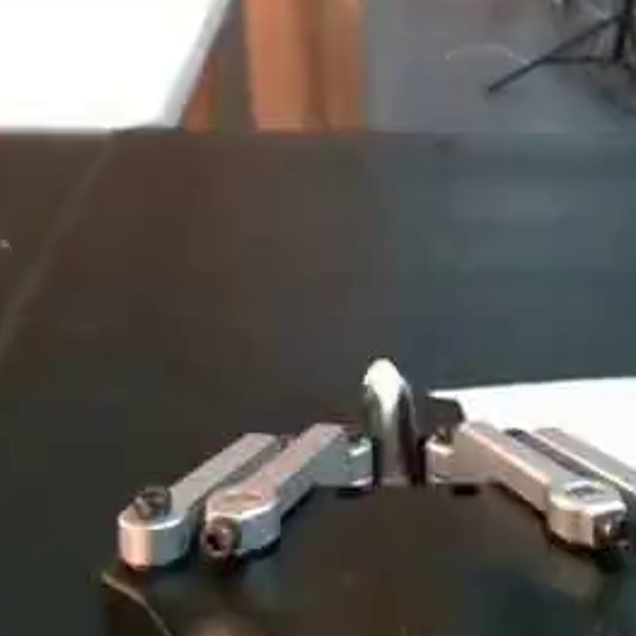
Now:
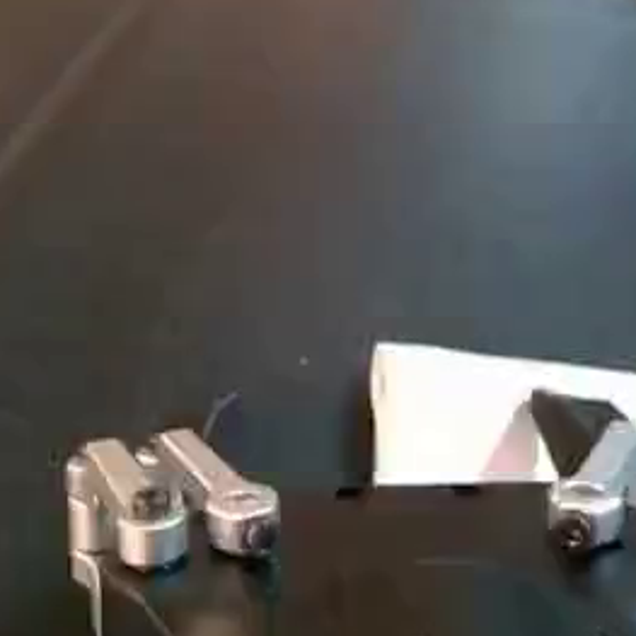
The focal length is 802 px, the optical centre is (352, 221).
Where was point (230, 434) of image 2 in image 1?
out of view
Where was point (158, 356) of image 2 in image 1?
out of view
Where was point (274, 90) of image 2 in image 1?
[210, 413]
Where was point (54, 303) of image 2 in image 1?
out of view
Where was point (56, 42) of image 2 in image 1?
out of view
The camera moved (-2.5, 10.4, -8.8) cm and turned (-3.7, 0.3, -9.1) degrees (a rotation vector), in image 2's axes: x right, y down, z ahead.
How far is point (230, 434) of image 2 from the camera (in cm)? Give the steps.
Match in image 1: out of view, so can't triangulate
Depth ≈ 22.8 cm
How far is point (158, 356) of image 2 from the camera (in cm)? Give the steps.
Match in image 1: out of view, so can't triangulate
Depth ≈ 24.6 cm
